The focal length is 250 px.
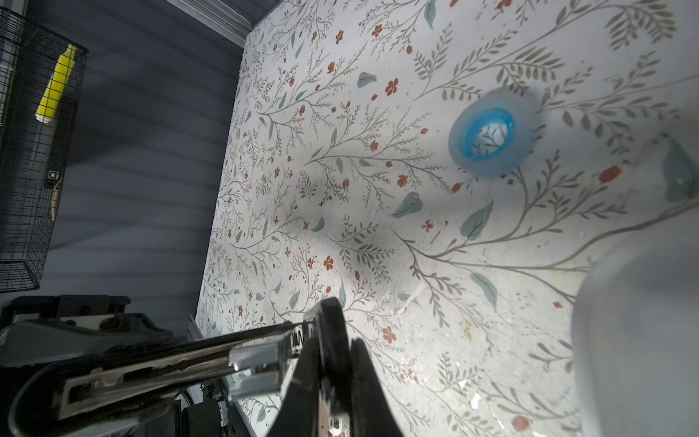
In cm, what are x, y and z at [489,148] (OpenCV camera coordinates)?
(11.4, -4.5, 18.2)

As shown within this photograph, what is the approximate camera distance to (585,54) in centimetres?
15.5

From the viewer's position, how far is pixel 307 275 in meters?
0.330

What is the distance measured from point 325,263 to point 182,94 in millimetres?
578

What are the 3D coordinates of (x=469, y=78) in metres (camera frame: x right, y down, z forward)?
(0.112, -0.106, 0.206)

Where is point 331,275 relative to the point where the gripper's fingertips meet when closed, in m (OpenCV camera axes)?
(-0.005, 0.020, 0.202)

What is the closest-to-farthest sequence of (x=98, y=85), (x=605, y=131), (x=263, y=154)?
(x=605, y=131)
(x=263, y=154)
(x=98, y=85)

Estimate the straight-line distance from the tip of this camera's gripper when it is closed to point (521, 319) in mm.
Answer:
141

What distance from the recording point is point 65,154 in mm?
384

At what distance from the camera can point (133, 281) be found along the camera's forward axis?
58.1 cm

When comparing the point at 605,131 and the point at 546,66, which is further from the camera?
the point at 546,66

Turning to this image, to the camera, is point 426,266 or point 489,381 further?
point 426,266

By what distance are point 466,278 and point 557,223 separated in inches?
2.60

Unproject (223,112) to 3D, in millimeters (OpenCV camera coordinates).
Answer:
(-309, -257, 673)

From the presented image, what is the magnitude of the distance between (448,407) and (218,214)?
584 millimetres

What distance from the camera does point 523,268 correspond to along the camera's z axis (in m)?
0.164

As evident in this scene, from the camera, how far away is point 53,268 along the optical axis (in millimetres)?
492

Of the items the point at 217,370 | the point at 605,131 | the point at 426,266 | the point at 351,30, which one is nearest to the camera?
the point at 217,370

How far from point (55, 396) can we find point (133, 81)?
0.651 metres

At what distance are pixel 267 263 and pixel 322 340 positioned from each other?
1.134 ft

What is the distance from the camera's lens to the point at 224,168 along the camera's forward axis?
2.051 ft

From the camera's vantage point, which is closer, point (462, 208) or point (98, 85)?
point (462, 208)

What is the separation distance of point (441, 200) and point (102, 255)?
0.695 meters

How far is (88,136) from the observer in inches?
19.77

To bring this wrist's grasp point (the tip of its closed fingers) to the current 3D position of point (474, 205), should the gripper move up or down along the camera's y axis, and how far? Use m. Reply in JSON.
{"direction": "up", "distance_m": 0.056}

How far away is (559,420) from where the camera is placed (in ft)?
0.470

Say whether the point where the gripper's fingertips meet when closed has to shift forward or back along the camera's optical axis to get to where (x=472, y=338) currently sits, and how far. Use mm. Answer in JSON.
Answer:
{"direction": "forward", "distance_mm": 86}
